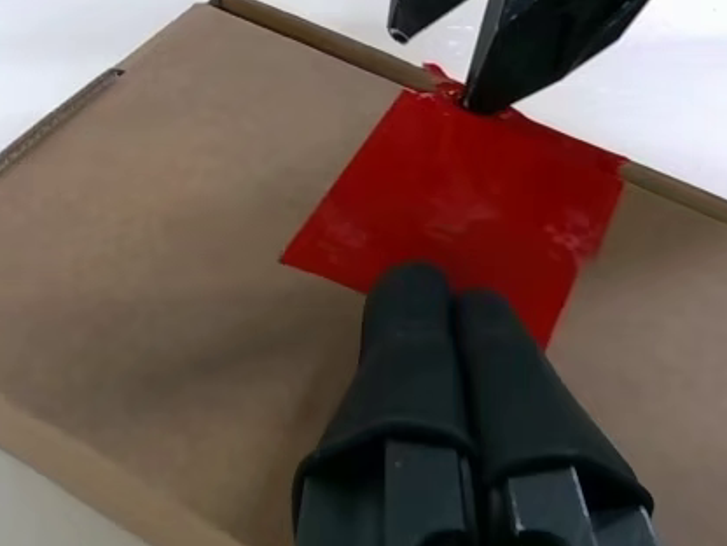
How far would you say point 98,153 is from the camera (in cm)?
12.7

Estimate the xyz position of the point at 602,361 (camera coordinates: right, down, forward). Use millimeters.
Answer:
(38, 14, 109)

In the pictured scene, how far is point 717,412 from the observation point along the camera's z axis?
0.10m

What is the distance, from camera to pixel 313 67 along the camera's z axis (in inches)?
5.74

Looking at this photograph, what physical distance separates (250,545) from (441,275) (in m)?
0.05

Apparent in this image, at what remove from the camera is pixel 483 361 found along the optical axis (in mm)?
76

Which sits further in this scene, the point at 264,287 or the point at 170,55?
the point at 170,55

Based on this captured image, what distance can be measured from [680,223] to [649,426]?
4.4 centimetres

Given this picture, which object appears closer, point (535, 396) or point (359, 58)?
point (535, 396)

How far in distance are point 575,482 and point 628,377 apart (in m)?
0.06

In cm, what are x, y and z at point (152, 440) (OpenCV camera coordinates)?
(-2.9, 2.3, 9.5)

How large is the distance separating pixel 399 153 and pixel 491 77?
2.3cm

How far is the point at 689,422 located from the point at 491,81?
0.234 feet

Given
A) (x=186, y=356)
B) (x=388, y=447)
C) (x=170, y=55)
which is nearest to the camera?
(x=388, y=447)

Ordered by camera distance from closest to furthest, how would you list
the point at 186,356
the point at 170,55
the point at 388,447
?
the point at 388,447 < the point at 186,356 < the point at 170,55

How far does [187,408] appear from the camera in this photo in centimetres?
9.8

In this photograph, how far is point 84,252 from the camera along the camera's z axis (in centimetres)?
11.4

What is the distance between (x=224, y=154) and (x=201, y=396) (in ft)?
0.16

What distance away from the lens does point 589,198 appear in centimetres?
12.9

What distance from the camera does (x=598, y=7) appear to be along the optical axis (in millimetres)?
117

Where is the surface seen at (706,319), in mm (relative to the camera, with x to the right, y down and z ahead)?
(59, 8, 116)

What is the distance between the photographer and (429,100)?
0.14 metres

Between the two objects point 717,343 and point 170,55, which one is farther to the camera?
point 170,55
